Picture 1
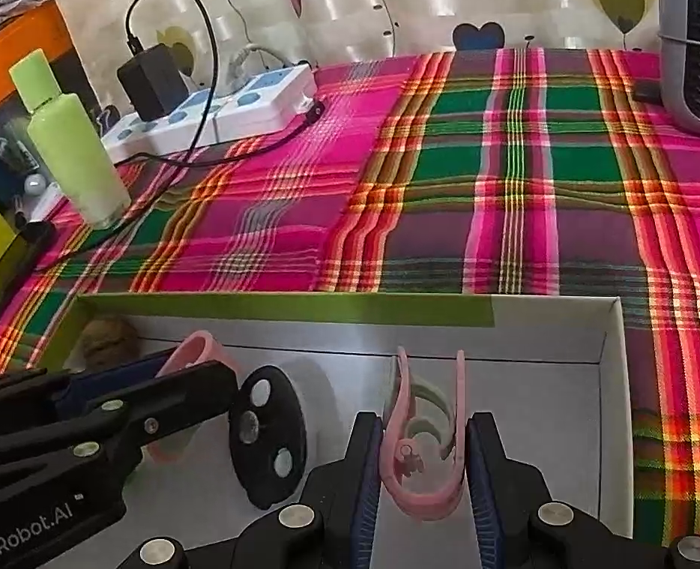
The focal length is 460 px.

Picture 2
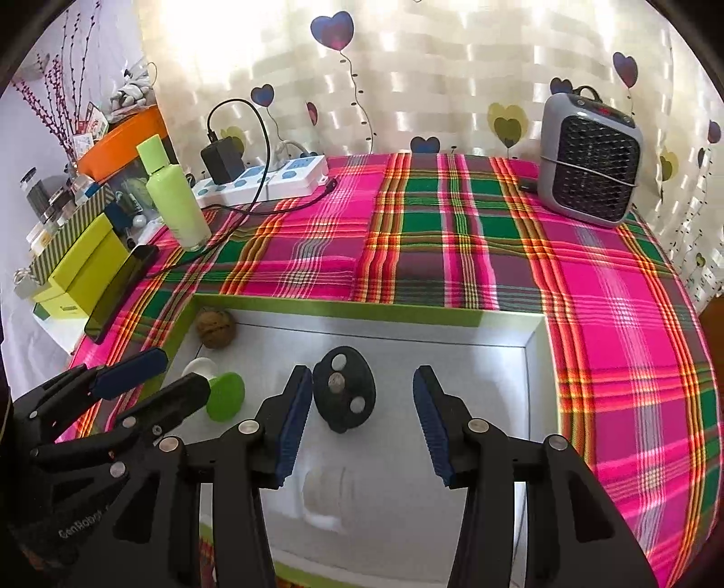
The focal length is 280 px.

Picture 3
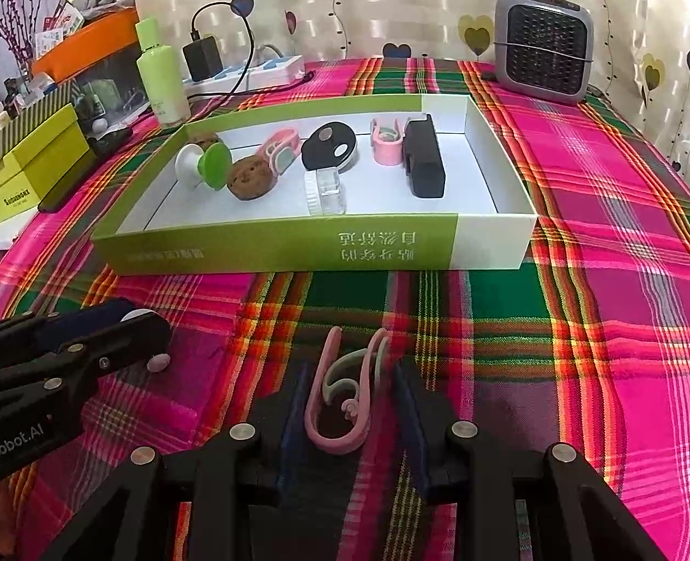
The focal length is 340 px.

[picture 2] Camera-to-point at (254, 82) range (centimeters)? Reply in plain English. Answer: The z-distance from the camera to the point at (254, 82) is 34.2 centimeters.
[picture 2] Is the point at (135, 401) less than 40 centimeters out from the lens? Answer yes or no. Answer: yes
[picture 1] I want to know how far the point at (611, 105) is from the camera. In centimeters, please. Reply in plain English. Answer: Looking through the camera, the point at (611, 105) is about 24.8 centimeters away.
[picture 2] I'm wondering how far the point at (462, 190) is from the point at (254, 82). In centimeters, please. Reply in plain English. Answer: From the point at (254, 82) to the point at (462, 190) it is 39.6 centimeters.
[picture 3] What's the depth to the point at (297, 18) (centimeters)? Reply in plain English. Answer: The scene depth at the point at (297, 18) is 43.3 centimeters.
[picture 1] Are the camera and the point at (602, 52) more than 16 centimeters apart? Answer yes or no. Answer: yes
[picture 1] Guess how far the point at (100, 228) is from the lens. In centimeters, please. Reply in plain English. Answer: The estimated depth of the point at (100, 228) from the camera is 33.6 centimeters.
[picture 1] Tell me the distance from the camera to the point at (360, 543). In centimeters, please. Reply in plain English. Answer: The point at (360, 543) lies at roughly 7.6 centimeters from the camera.
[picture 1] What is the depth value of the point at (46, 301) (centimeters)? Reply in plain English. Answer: The scene depth at the point at (46, 301) is 29.6 centimeters.
